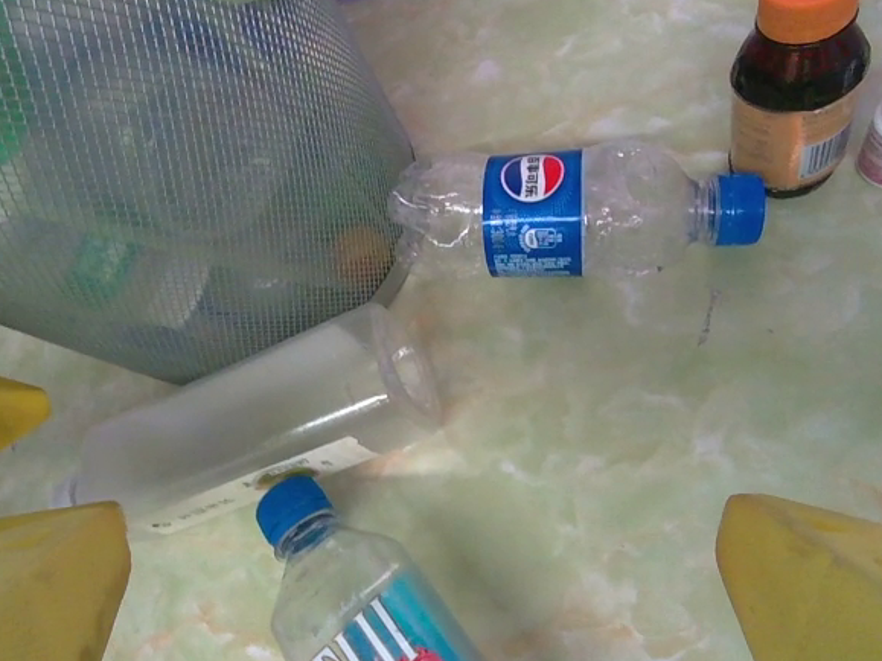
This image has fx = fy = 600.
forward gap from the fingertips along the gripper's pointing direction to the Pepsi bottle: 16.7 centimeters.
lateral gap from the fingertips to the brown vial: Right by 13.4 centimeters.
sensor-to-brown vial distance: 20.7 centimeters.
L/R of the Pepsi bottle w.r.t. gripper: Right.
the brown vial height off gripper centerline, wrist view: Up by 5.9 centimeters.
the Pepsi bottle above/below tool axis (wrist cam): Up by 0.5 centimeters.
